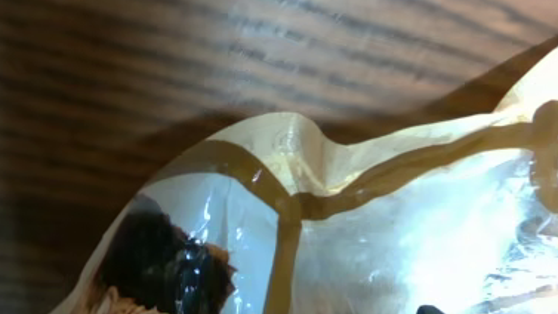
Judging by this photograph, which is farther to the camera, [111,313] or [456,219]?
[456,219]

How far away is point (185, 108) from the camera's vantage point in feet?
0.293

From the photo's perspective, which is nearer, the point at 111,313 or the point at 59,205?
the point at 111,313

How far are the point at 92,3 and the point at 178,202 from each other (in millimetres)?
38

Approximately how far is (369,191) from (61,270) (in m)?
0.061

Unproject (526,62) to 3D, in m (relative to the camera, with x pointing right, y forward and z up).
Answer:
(0.053, 0.106, 0.020)

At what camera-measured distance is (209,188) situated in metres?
0.079

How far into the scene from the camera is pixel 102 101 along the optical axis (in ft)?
0.280

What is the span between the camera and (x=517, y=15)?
103 mm

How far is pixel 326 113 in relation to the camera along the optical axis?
0.097 meters

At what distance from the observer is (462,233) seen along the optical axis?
0.097 m

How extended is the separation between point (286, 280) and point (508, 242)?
4.8 centimetres

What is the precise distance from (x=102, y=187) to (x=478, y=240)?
0.246ft

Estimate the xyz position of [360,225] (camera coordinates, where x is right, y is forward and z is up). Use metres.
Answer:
(0.015, 0.092, -0.013)

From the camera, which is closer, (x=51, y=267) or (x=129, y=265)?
(x=129, y=265)

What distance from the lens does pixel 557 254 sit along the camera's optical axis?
0.349 ft

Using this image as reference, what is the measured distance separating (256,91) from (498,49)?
2.06 inches

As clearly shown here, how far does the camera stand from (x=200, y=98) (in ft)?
0.294

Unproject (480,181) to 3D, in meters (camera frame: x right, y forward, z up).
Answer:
(0.039, 0.095, -0.005)

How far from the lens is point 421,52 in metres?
0.099
